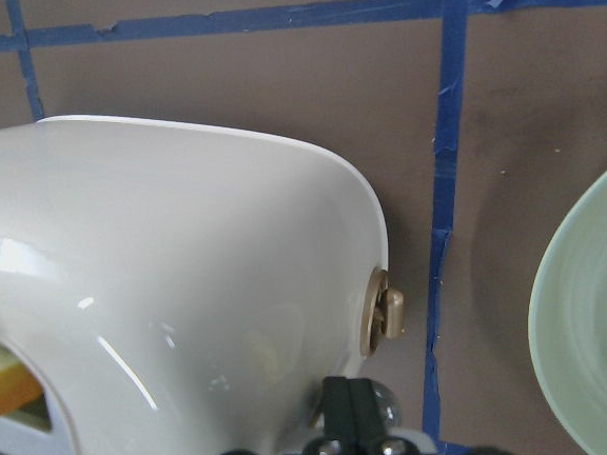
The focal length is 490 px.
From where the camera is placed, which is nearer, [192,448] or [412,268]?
[192,448]

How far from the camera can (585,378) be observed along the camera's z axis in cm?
22.7

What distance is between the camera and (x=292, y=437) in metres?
0.146

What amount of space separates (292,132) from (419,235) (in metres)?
0.083

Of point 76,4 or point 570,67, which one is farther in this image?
point 76,4

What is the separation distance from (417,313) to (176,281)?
0.167 metres

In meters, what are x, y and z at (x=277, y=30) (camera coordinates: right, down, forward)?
(-0.012, -0.094, 0.233)

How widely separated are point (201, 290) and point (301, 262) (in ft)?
0.139

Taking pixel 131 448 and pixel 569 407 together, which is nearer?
pixel 131 448

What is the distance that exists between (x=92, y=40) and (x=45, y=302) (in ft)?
0.675

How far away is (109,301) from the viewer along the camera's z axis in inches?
4.55

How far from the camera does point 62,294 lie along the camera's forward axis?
0.381 ft

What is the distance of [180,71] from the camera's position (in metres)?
0.259

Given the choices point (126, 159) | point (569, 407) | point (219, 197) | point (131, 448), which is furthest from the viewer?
point (569, 407)

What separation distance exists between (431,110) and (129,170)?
0.435 feet

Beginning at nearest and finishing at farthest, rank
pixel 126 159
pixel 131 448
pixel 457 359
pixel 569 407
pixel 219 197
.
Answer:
pixel 131 448 → pixel 219 197 → pixel 126 159 → pixel 569 407 → pixel 457 359

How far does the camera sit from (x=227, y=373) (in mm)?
124

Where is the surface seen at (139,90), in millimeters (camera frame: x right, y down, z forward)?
(-91, -76, 272)

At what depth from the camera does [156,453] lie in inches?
4.63

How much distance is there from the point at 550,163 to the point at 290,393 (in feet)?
0.498

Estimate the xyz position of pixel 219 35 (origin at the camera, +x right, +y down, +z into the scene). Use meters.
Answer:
(-0.042, -0.096, 0.244)

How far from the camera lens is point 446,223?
236 mm

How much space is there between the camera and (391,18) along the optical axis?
0.213 metres
